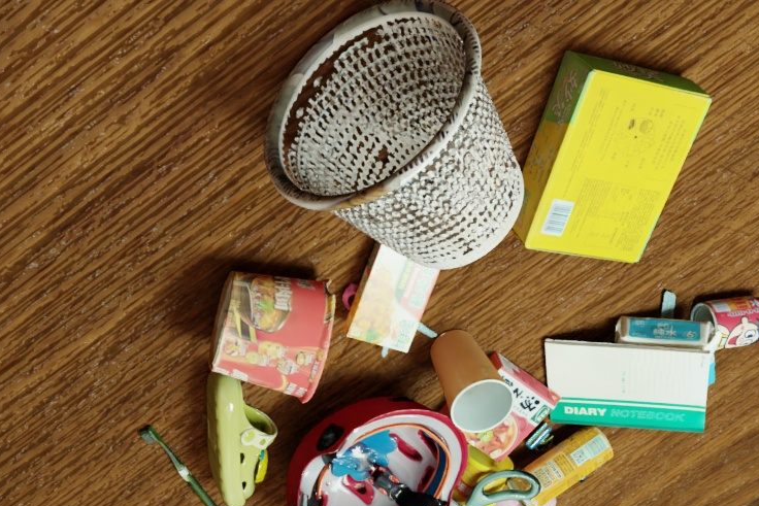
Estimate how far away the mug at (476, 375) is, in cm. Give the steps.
Edges: (435, 337), (498, 426)
True size across the line of sight ≈ 13.1 cm
Size in the image = sqrt((498 - 435)^2 + (426 - 337)^2) = 109 px
Focal length ≈ 950 px
Depth = focal length * true size / size in the image = 950 * 13.1 / 109 = 114.2 cm
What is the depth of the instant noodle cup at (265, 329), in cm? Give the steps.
Edges: (284, 276), (261, 386)
True size across the line of sight ≈ 12.1 cm
Size in the image = sqrt((284 - 261)^2 + (386 - 276)^2) = 112 px
Depth = focal length * true size / size in the image = 950 * 12.1 / 112 = 102.6 cm
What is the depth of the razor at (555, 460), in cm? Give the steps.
Edges: (528, 471), (593, 426)
True size across the line of sight ≈ 11.4 cm
Size in the image = sqrt((593 - 528)^2 + (471 - 426)^2) = 79 px
Depth = focal length * true size / size in the image = 950 * 11.4 / 79 = 137.1 cm
